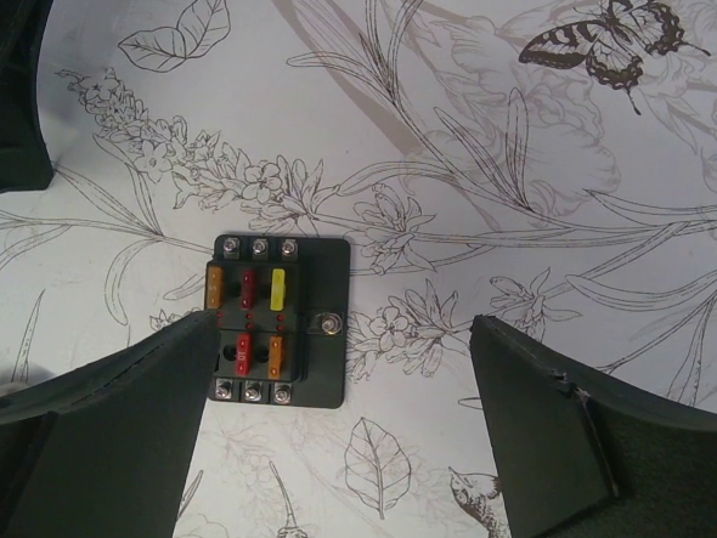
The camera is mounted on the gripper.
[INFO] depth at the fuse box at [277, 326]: 23 cm.
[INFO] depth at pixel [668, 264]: 24 cm.
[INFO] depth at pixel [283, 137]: 25 cm.
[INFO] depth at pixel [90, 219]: 26 cm.
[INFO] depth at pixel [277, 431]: 24 cm.
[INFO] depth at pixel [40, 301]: 26 cm.
